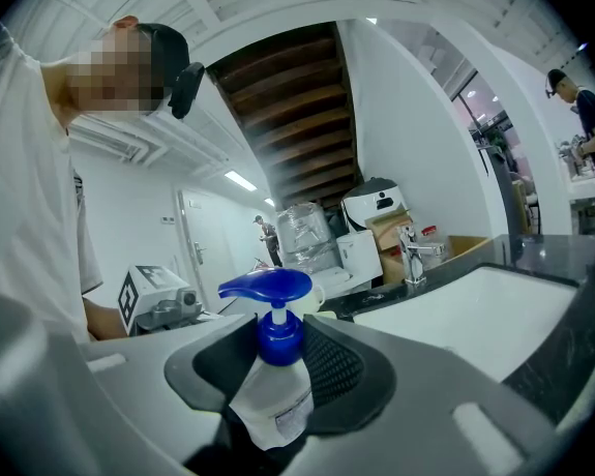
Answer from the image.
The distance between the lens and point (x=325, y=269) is 1.4m.
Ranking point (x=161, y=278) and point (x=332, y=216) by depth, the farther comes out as point (x=332, y=216).
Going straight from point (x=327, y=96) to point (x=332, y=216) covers 1.4m.
